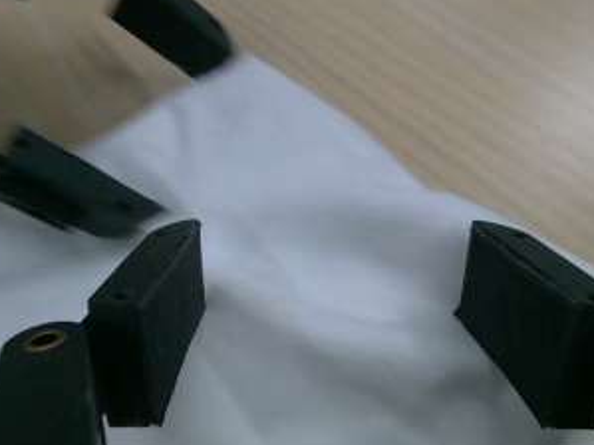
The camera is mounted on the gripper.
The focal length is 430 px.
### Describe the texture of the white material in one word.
wrinkled

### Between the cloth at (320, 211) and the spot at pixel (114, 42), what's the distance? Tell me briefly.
Estimated: 131 mm.

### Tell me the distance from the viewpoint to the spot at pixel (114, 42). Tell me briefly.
186 mm from the camera.

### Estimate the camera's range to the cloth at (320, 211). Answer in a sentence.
That's 123 mm.

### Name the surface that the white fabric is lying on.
a light wooden tabletop

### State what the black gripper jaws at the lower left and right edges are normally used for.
They are used for grasping and holding objects.

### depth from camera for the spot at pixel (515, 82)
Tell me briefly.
Around 178 mm.

